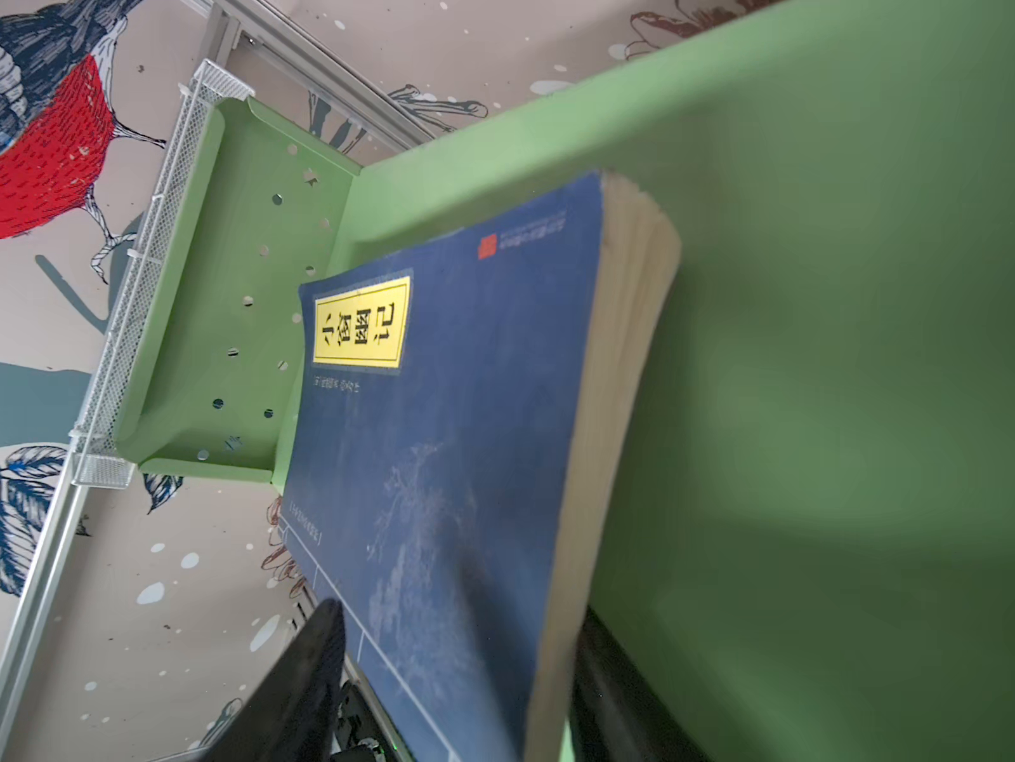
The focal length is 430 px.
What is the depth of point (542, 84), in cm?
50.1
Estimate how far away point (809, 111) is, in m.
0.09
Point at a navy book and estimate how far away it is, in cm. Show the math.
Location: (477, 353)
Opposite edges: (383, 704), (503, 214)
Size in pixels = sqrt((503 - 383)^2 + (704 - 214)^2) = 504 px
Real size ≈ 13.1 cm
Depth = focal length * real size / size in pixels = 430 * 13.1 / 504 = 11.2 cm
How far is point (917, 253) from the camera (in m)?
0.07
